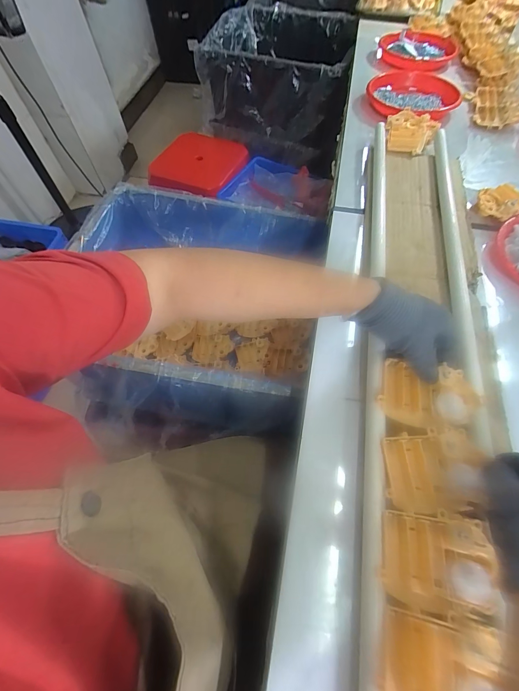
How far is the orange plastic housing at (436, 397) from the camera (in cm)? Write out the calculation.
Endpoints: (380, 390), (480, 403)
Actual size ≈ 10.6 cm
Size in the image = √((480 - 380)² + (403 - 390)²) = 101 px
Focal length ≈ 300 px
Distance = focal length · actual size / size in the image = 300 · 10.6 / 101 = 31.5 cm
